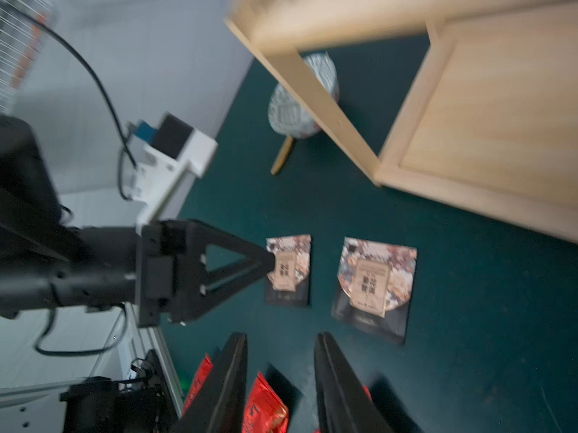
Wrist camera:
Q1. Vertically, in the tool's frame, how far is it from the tool tip's line to the red sachet located at (265, 417) (meters)? Count up as positive.
A1. -0.249

Q2. In order to align with the red sachet located at (265, 417), should the arm translate left or right?
A2. left

Q3. Does the TCP fall short of the red sachet located at (265, 417) after 0.2 metres along its heading? Write 1 for yes and 0 for no.
A3. 0

